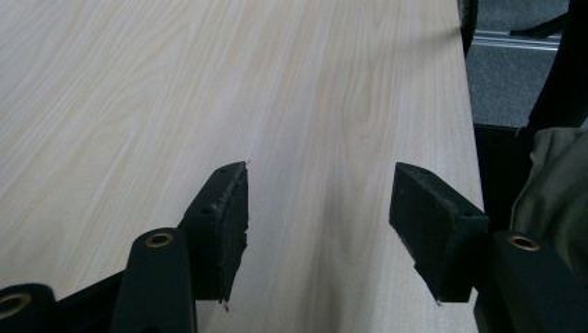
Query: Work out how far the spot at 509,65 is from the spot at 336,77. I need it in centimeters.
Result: 127.6 centimeters.
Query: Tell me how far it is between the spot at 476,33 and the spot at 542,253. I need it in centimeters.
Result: 151.3 centimeters.
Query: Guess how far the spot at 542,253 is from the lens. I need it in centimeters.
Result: 6.4 centimeters.
